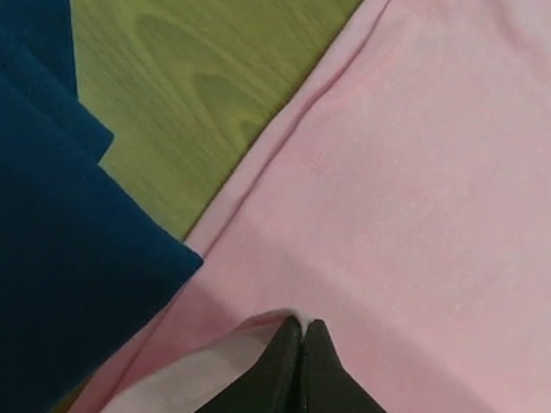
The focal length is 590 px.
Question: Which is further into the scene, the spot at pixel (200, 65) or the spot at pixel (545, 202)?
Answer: When the spot at pixel (200, 65) and the spot at pixel (545, 202) are compared by camera distance, the farther is the spot at pixel (545, 202).

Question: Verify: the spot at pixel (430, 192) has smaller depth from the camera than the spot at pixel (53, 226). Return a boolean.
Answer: false

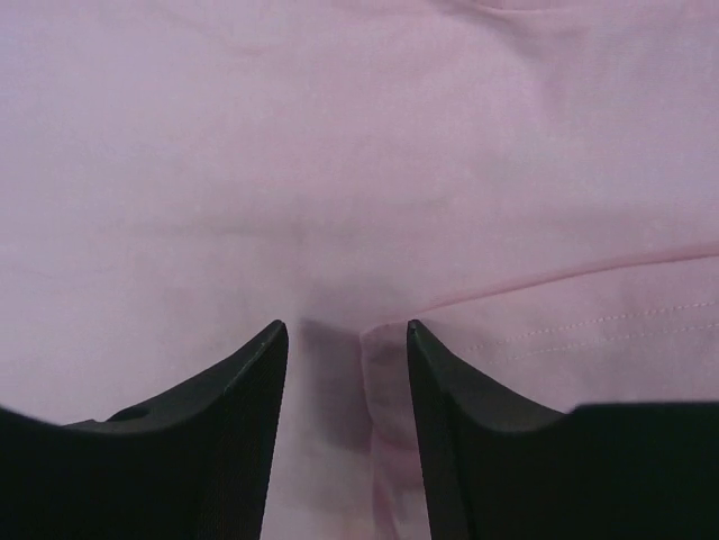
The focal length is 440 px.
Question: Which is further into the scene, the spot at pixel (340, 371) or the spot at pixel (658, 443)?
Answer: When the spot at pixel (340, 371) and the spot at pixel (658, 443) are compared by camera distance, the farther is the spot at pixel (340, 371).

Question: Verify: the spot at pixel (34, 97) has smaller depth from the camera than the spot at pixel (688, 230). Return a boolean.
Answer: false

